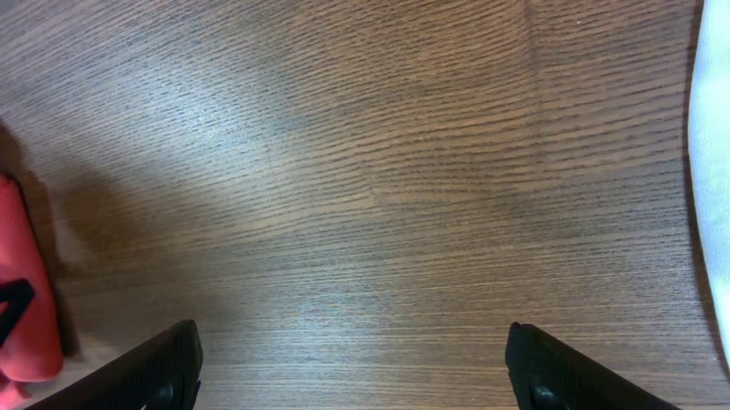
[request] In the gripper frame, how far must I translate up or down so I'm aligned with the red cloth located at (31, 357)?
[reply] 132mm down
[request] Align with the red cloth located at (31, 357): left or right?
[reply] left
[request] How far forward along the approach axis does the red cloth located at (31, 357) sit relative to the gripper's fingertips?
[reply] 115mm
